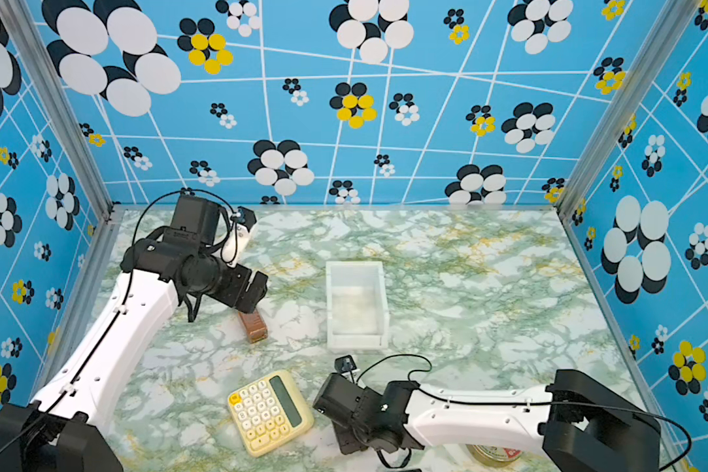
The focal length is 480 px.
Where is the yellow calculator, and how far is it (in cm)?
(268, 412), 86.9 cm
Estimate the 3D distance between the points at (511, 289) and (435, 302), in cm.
17.6
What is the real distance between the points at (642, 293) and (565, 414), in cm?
65.7
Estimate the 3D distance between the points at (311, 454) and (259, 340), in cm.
24.4
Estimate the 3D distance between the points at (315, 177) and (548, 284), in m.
0.594
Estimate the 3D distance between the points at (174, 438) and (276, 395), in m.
0.195
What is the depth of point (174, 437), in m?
0.869
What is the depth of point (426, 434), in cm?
58.7
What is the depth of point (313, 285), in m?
1.077
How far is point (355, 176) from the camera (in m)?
1.208
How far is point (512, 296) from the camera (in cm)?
105.5
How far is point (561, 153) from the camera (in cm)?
113.7
